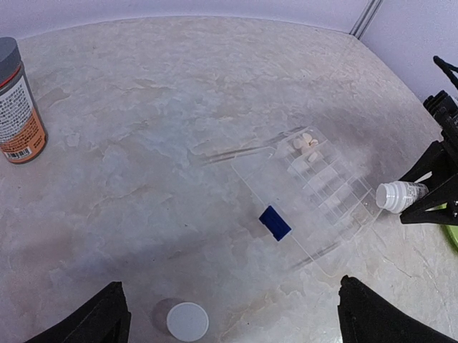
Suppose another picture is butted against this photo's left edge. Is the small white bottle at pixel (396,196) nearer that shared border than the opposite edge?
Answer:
no
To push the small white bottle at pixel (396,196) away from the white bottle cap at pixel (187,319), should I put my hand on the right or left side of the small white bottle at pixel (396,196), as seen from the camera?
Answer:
left
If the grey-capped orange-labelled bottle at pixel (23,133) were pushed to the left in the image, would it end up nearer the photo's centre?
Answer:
no
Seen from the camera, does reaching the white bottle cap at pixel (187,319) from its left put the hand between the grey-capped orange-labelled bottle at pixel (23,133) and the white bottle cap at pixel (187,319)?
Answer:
yes
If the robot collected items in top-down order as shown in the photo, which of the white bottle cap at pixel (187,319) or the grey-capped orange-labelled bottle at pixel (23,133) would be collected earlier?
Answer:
the grey-capped orange-labelled bottle
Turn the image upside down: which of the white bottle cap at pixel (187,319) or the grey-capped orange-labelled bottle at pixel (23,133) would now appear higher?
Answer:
the white bottle cap
